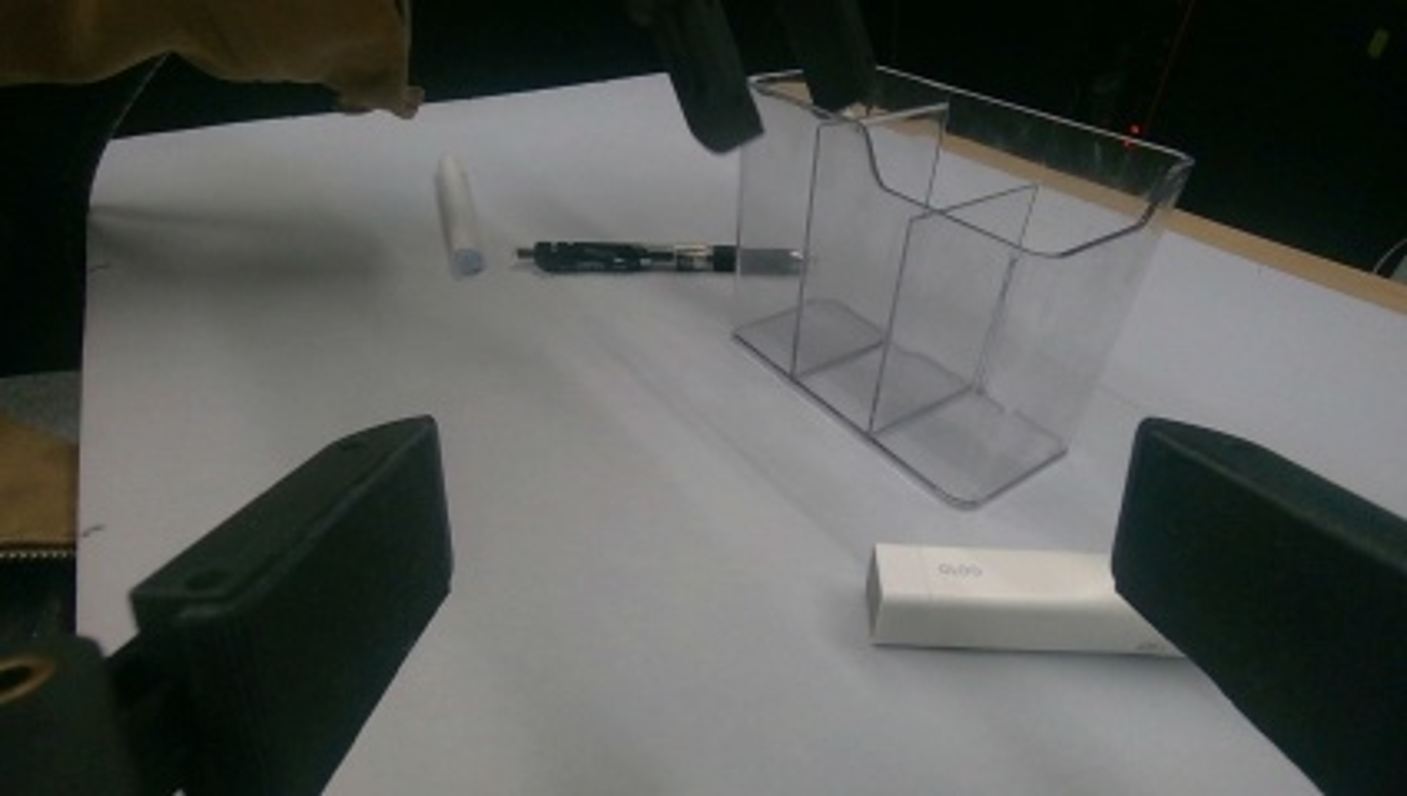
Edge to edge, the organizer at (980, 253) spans 0.129 meters.
